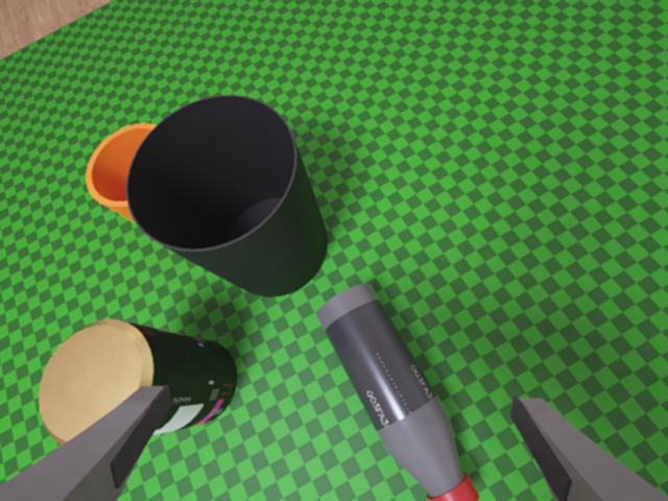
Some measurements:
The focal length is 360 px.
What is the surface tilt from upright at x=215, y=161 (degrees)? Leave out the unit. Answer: 2
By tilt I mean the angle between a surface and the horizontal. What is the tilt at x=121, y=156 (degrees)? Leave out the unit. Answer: 89
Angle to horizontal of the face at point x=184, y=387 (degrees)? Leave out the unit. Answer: 90
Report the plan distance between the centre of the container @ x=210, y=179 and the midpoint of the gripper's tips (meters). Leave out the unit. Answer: 0.150
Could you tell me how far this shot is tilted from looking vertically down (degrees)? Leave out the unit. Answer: 21
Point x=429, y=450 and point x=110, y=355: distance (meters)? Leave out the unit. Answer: 0.193
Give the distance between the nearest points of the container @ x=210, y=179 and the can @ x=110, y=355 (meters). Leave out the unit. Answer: 0.046
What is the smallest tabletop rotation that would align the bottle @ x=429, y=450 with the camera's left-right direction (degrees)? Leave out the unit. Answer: 62
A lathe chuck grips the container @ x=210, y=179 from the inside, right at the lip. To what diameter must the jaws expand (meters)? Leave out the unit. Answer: 0.103
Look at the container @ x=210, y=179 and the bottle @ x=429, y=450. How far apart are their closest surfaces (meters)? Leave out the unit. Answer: 0.033
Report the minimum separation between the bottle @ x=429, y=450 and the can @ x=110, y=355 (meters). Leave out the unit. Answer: 0.079
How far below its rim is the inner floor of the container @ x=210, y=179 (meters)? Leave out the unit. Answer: 0.130
